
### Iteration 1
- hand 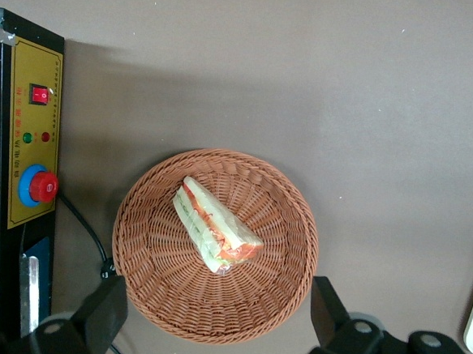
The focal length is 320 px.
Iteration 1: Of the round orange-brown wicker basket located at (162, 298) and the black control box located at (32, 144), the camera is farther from the round orange-brown wicker basket.

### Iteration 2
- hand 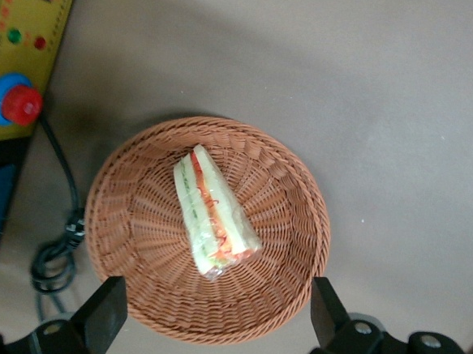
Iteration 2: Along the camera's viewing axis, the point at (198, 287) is 17.0 inches out.
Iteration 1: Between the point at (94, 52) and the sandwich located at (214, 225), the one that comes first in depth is the sandwich located at (214, 225).
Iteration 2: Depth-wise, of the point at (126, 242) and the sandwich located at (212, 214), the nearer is the sandwich located at (212, 214).
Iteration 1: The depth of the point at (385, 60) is 17.5 inches.
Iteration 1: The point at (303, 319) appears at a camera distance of 20.2 inches.
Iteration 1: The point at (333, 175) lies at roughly 18.6 inches from the camera.
